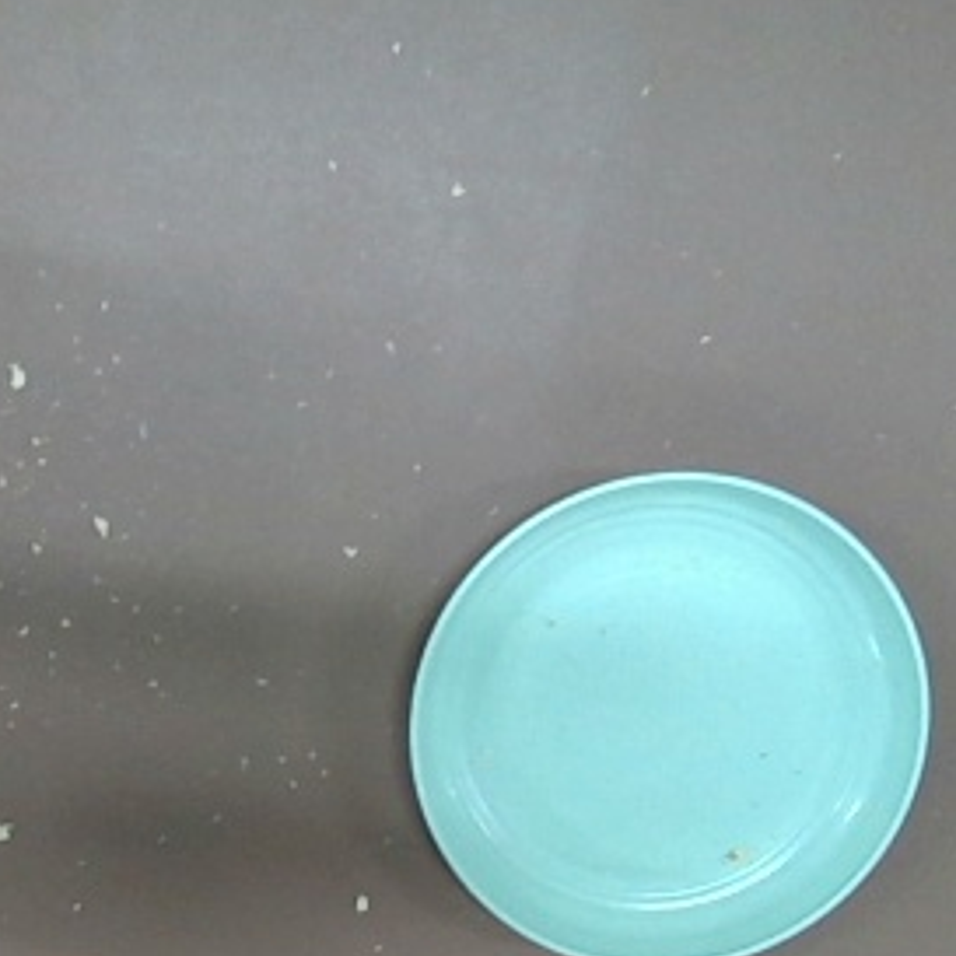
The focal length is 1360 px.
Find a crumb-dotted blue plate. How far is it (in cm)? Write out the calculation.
Position in the image: (670, 705)
Edge pixels: (411, 721), (926, 721)
Apparent size = 926 − 411 = 515 px
True size ≈ 20.0 cm
Depth = focal length × true size / apparent size = 1360 × 20.0 / 515 = 52.8 cm
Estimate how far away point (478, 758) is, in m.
0.541
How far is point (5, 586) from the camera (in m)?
0.540
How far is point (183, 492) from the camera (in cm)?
53.1
